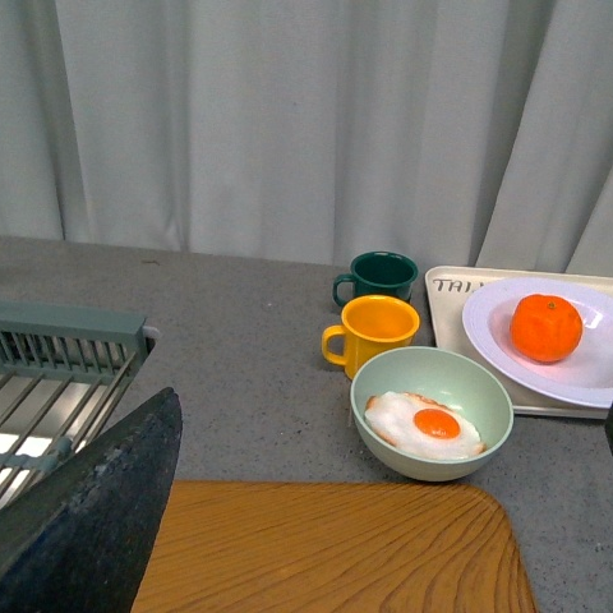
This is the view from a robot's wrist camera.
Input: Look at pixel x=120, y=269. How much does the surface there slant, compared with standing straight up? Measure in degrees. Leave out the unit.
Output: 90
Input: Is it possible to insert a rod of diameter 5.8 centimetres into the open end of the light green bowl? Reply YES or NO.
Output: YES
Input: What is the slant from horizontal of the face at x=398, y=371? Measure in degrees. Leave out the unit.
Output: 66
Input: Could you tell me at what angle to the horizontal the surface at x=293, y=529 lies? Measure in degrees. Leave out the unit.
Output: 1
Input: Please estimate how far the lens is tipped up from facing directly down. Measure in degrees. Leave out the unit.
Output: 57
